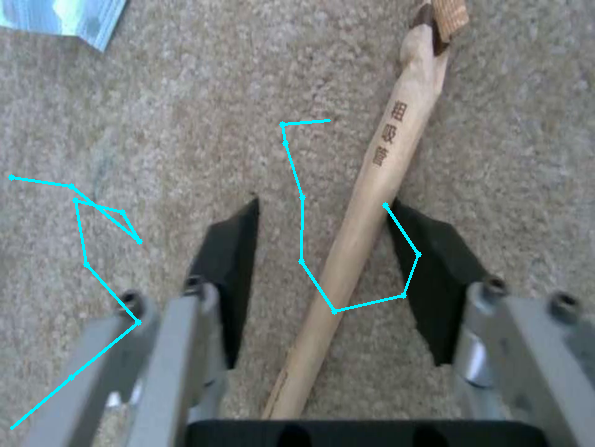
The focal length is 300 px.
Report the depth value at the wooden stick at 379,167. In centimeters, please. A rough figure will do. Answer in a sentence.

I'd estimate 12 cm.

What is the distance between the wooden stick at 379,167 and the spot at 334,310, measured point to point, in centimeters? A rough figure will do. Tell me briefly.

Around 5 cm, point to point.

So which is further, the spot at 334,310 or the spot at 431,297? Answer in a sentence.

I'd go with the spot at 334,310.

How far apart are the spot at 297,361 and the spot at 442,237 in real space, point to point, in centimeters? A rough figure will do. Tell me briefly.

7 cm

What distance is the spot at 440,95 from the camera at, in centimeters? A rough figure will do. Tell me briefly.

Somewhere near 12 cm.

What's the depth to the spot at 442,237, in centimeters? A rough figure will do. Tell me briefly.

About 10 cm from the camera.

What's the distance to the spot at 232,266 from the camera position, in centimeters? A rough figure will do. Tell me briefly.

Around 9 cm.

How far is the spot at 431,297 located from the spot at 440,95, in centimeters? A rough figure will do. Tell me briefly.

7 cm

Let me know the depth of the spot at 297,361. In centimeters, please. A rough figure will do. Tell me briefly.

13 cm or so.

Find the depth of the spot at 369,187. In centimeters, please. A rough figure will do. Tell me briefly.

12 cm from the camera.

